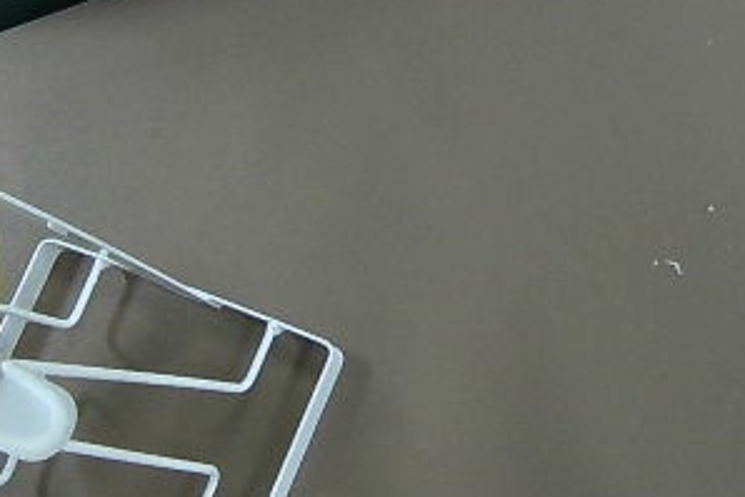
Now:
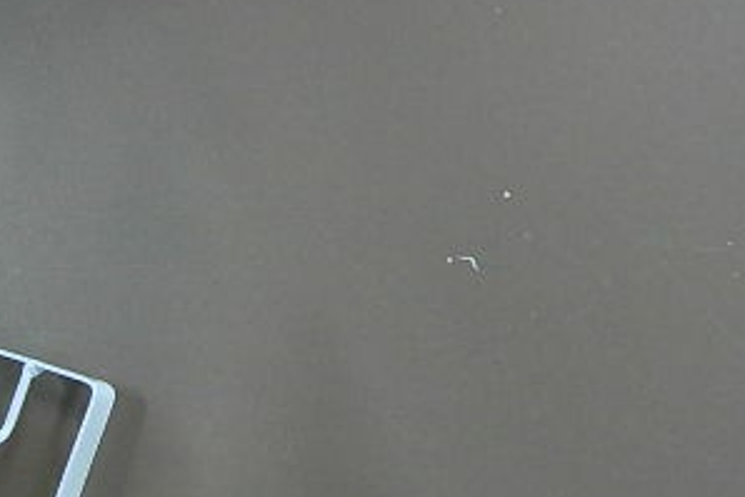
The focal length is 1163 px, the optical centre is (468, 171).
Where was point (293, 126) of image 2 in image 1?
[515, 131]
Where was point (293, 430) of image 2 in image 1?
[504, 404]
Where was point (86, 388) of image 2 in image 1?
[322, 350]
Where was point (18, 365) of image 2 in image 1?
[261, 323]
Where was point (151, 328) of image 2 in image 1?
[377, 302]
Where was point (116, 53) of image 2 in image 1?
[355, 55]
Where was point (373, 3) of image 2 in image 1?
[593, 27]
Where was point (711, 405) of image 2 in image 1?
out of view
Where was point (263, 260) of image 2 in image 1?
[482, 250]
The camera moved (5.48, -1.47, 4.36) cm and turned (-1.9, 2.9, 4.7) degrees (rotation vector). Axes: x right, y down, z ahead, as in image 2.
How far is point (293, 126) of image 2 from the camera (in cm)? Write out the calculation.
Match in image 1: (515, 131)
Lens distortion: small
Corrected for the turn = (515, 131) rotated by (1.9, -2.9, -4.7) degrees = (451, 91)
Disparity in x = 451 - 293 = 158 px
Pixels from centre = 451 - 468 = -17 px
Depth = (focal length * move right - pixels from centre * move ahead) / disparity = (1163 * 5.48 - (-17) * 4.36) / 158 = (6373.24 - (-74.12)) / 158 = 6447.36 / 158 = 40.8 cm
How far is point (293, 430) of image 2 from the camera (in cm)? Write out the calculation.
Match in image 1: (504, 404)
Lens distortion: small
Corrected for the turn = (504, 404) rotated by (1.9, -2.9, -4.7) degrees = (462, 363)
Disparity in x = 462 - 293 = 169 px
Pixels from centre = 462 - 468 = -6 px
Depth = (focal length * move right - pixels from centre * move ahead) / disparity = (1163 * 5.48 - (-6) * 4.36) / 169 = (6373.24 - (-26.16)) / 169 = 6399.4 / 169 = 37.9 cm
